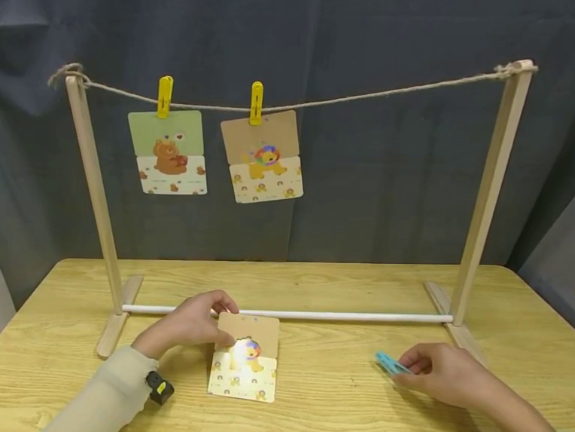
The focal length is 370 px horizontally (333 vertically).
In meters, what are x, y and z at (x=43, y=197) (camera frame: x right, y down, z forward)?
(-0.488, -0.042, 0.668)

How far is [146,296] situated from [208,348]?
20.2 centimetres

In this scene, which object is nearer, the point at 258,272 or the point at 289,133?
the point at 289,133

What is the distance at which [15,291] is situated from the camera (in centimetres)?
65.2

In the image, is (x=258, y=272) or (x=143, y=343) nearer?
(x=143, y=343)

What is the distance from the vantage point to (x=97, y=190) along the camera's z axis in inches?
19.98

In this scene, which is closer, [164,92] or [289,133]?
[164,92]

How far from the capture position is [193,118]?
0.47 metres

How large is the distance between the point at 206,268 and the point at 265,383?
33.8cm

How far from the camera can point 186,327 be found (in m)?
0.48

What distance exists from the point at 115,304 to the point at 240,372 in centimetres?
26.2

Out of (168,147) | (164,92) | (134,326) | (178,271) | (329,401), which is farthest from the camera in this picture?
(178,271)

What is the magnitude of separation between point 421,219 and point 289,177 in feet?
1.26

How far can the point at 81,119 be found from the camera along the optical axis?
17.81 inches

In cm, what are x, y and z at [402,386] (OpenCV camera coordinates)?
(16.0, 27.0, 56.3)

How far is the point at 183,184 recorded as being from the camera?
51.8 cm

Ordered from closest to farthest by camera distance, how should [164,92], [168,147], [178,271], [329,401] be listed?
[164,92]
[168,147]
[329,401]
[178,271]

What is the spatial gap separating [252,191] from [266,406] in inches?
13.20

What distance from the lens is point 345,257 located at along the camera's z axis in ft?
2.74

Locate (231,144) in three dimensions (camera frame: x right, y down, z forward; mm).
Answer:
(-74, -107, 491)

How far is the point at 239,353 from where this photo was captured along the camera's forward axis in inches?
21.98

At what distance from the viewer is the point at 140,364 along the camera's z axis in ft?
1.37

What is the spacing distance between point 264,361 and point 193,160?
350mm
